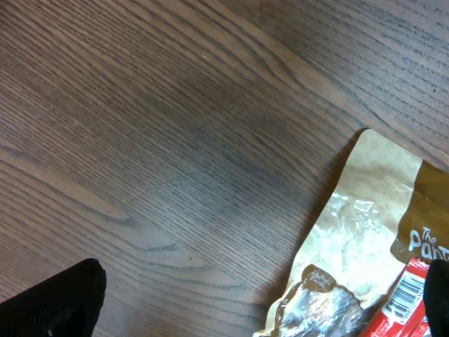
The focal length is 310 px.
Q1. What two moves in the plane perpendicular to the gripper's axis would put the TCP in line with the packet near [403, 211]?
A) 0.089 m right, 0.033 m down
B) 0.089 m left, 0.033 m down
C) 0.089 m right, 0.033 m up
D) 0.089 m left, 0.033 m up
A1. A)

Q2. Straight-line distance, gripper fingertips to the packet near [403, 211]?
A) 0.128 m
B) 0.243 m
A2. A)

